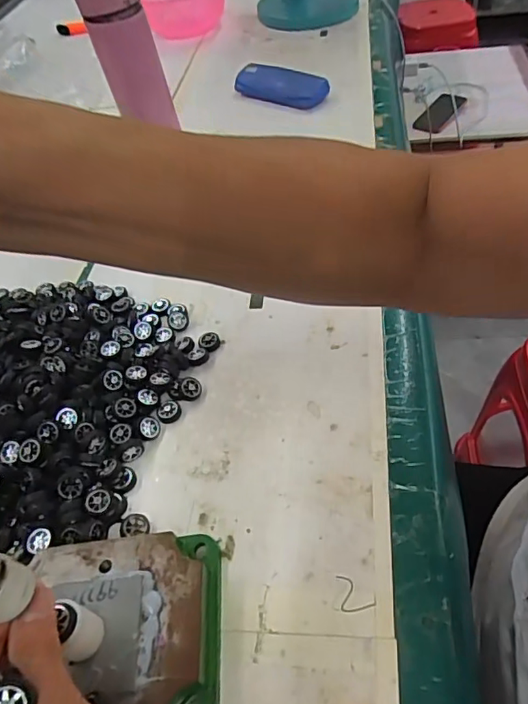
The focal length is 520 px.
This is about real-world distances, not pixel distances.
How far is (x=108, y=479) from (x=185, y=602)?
122 millimetres

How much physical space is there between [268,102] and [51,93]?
1.214ft

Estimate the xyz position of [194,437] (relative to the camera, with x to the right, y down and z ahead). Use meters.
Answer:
(-0.055, 0.069, 0.428)

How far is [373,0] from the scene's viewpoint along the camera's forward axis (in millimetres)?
965

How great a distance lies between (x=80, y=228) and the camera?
0.20 metres

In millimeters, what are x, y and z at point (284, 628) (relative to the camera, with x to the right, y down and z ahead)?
(14, 175, 331)

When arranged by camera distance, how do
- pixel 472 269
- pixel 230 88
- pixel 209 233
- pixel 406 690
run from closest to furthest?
pixel 209 233, pixel 472 269, pixel 406 690, pixel 230 88

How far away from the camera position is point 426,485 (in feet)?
1.22

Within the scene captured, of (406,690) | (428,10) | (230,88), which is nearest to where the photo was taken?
(406,690)

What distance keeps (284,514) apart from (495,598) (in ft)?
0.66

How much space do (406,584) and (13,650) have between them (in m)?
0.22

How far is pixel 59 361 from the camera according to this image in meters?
0.46

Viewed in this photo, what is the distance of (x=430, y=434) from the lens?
399mm

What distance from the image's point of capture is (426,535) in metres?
0.35

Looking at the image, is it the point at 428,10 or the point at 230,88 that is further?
the point at 428,10

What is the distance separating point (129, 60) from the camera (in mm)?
570

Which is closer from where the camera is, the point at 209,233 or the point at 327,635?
the point at 209,233

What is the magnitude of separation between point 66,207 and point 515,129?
1.30 m

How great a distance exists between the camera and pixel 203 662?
30.8 centimetres

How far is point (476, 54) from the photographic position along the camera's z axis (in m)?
1.41

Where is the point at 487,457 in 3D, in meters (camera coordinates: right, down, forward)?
(0.544, 0.255, 1.219)

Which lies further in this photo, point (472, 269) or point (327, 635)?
point (327, 635)

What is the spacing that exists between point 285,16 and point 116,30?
57.2 cm
